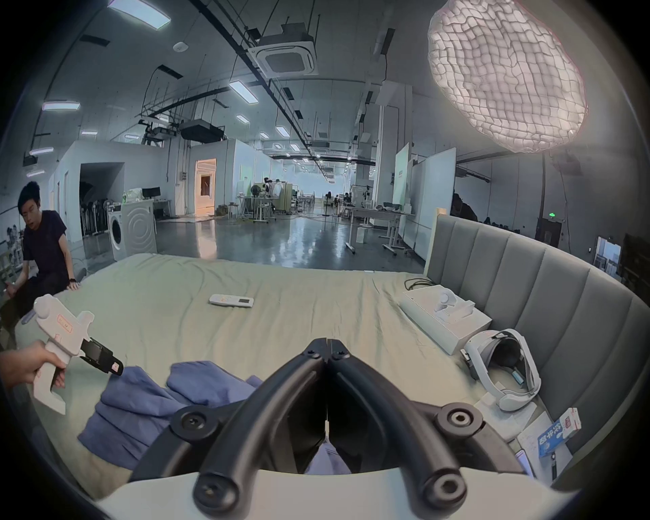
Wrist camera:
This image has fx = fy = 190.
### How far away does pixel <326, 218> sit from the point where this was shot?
I'd say 662.7 cm.

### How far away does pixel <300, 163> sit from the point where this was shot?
I'd say 673.7 cm.

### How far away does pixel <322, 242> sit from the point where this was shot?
I'd say 377.9 cm.

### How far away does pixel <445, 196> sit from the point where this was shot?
I'd say 230.1 cm.

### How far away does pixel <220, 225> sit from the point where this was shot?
I'd say 484.0 cm.

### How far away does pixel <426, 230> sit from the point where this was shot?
I'd say 298.2 cm.

